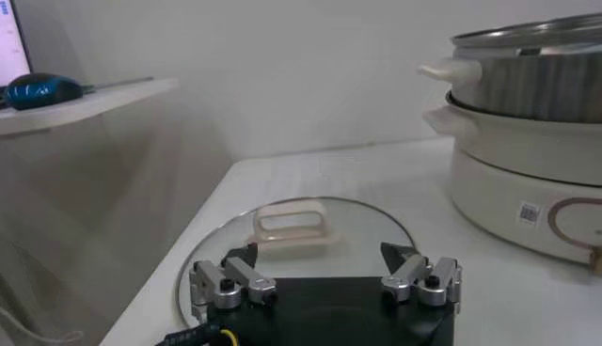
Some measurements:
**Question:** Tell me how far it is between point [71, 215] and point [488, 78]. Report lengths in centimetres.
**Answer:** 98.4 cm.

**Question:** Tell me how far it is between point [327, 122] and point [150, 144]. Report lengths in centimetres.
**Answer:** 42.5 cm.

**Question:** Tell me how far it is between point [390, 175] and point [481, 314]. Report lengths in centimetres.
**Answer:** 30.7 cm.

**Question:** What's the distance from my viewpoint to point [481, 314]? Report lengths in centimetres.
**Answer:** 27.1 cm.

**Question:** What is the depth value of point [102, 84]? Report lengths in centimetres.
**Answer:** 68.5 cm.

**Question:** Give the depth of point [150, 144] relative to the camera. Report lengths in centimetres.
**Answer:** 73.8 cm.

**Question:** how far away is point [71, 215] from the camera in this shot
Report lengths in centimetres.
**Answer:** 82.5 cm.

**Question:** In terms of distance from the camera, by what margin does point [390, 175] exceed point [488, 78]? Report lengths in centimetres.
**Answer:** 25.0 cm.

